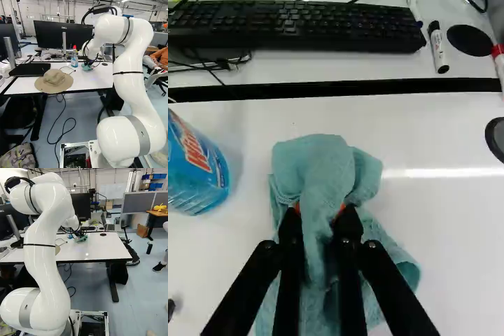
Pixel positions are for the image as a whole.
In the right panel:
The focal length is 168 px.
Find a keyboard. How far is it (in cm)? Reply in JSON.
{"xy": [298, 26], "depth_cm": 26.9}
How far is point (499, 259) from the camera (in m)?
0.19
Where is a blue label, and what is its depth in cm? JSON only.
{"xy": [193, 158], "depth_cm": 15.5}
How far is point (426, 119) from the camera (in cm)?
25.2
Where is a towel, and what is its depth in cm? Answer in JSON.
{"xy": [326, 169], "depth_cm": 13.6}
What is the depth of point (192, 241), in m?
0.20
